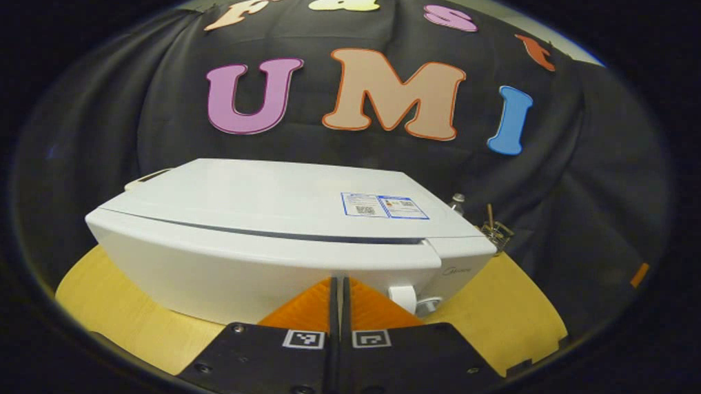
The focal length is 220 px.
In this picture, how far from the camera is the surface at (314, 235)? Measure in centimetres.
The surface at (314, 235) sits about 16.8 cm away.
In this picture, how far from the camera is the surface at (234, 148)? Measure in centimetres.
The surface at (234, 148) sits about 56.6 cm away.
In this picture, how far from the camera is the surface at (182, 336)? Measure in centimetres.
The surface at (182, 336) sits about 18.4 cm away.
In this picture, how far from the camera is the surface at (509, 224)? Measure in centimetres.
The surface at (509, 224) sits about 61.0 cm away.
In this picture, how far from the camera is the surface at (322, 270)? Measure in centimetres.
The surface at (322, 270) sits about 14.2 cm away.
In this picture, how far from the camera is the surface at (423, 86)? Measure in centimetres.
The surface at (423, 86) sits about 47.8 cm away.
